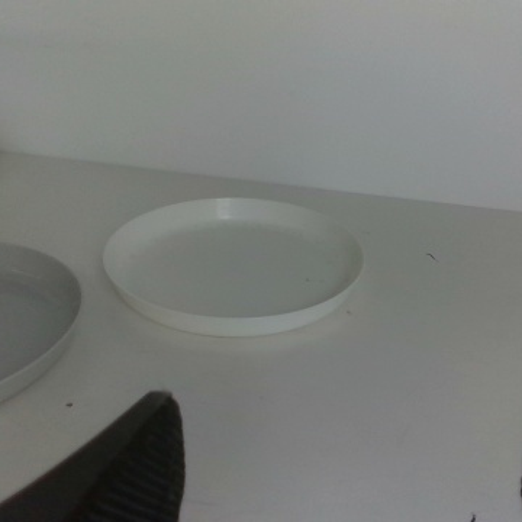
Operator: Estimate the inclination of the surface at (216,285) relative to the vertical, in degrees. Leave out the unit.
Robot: 89
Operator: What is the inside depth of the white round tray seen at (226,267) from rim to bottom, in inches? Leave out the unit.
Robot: 0.6
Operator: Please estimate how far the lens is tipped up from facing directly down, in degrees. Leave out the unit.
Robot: 61
